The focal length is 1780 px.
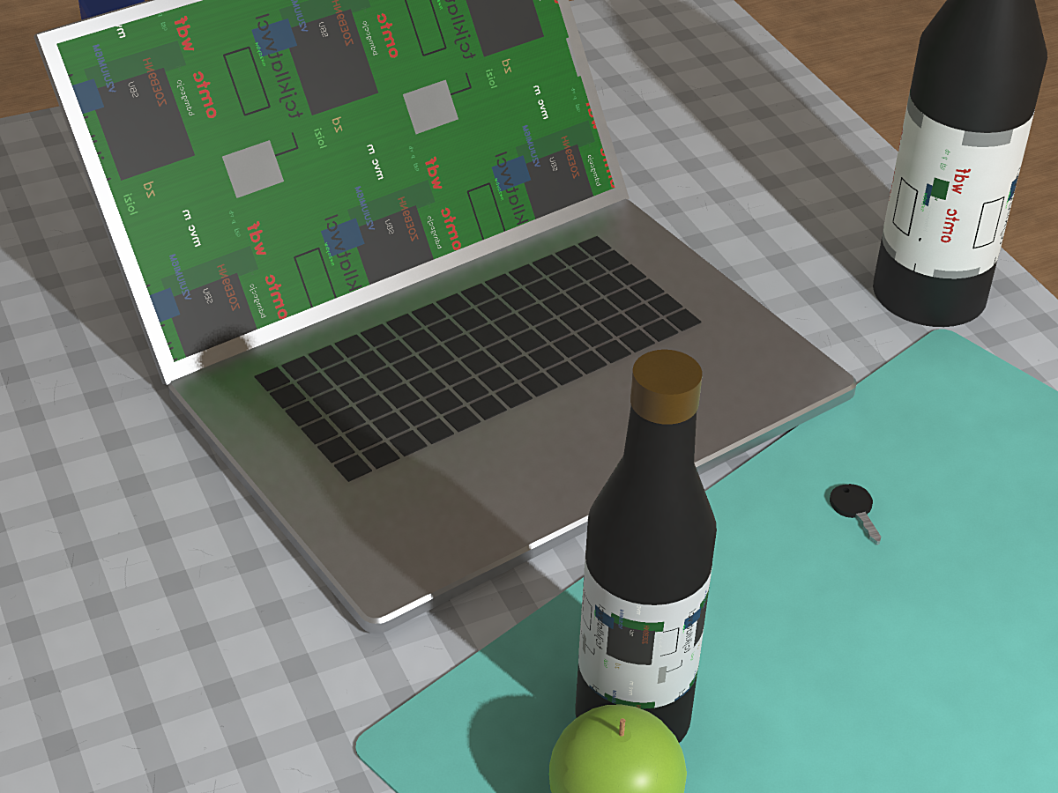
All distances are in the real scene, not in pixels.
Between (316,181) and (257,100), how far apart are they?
63 mm

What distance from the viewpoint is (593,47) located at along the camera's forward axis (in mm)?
1427

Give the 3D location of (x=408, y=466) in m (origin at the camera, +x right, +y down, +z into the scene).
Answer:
(-0.070, 0.041, 1.036)

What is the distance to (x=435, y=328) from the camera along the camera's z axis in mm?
1131

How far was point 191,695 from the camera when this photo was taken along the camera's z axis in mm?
924

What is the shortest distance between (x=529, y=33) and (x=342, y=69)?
14.1cm

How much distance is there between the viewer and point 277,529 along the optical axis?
3.329 ft

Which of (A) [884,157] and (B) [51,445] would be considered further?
(A) [884,157]

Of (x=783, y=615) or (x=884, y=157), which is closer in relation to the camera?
(x=783, y=615)

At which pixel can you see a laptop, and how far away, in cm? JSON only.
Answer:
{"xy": [403, 275], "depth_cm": 116.3}

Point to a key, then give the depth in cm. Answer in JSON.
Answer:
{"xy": [855, 507], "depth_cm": 103.2}

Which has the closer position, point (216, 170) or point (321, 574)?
point (321, 574)

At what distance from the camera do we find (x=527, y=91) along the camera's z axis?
47.36 inches

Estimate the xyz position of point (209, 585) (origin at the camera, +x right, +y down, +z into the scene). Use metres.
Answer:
(-0.176, 0.104, 0.982)

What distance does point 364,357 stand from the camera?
1.108 metres

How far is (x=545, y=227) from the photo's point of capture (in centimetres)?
121.4

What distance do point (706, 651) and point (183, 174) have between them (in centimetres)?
43.0

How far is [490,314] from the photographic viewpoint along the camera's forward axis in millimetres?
1142

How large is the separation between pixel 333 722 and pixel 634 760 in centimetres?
17.3
